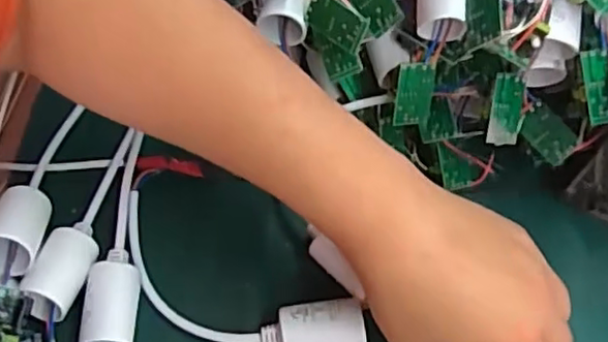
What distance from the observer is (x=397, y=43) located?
0.367 m

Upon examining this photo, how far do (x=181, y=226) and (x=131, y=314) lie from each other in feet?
0.228

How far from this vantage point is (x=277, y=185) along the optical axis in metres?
0.315

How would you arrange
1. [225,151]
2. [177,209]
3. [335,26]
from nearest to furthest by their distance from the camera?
[225,151]
[335,26]
[177,209]

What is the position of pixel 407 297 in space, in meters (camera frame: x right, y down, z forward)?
(0.046, 0.056, 0.295)

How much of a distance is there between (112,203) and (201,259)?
6.3 cm

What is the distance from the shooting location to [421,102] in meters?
0.366

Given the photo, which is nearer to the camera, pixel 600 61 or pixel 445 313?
pixel 445 313

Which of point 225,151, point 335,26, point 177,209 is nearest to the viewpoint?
point 225,151

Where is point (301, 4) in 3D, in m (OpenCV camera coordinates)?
(-0.002, -0.092, 0.367)

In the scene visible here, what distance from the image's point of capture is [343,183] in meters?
0.296

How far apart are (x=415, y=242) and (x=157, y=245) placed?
0.162 m

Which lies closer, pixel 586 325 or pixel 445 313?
pixel 445 313

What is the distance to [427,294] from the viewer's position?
0.958 ft

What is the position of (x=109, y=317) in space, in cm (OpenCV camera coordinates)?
(-9.9, 7.5, 33.6)

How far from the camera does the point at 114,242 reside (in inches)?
14.37

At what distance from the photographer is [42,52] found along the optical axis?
1.075 ft

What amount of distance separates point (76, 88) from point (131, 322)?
125mm

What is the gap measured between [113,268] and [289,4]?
17.1 centimetres

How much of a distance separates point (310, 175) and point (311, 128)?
21 mm

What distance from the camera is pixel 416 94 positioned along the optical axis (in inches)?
14.26

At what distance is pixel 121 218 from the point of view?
0.378 meters

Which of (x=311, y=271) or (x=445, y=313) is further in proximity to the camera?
(x=311, y=271)
